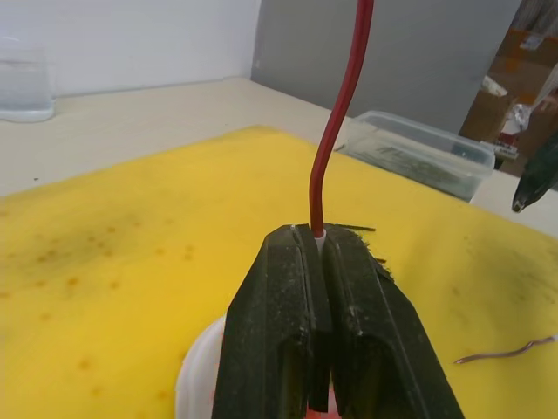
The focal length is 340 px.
Input: Determine whether point x=508, y=271 or point x=310, y=229 is closer to the camera.
Output: point x=310, y=229
Input: Determine whether point x=27, y=268 or point x=241, y=318 is closer to the camera.
Output: point x=241, y=318
Input: Determine whether point x=405, y=276 or point x=65, y=302 is closer to the camera.
Output: point x=65, y=302
Input: Checking: how far is point x=449, y=399 from my camera right now, in centimetres?
Output: 5.3 centimeters
Input: Estimate how far point x=449, y=399 lies from point x=508, y=271 in the physical scene. Report lengths in centimetres.
Output: 34.5 centimeters
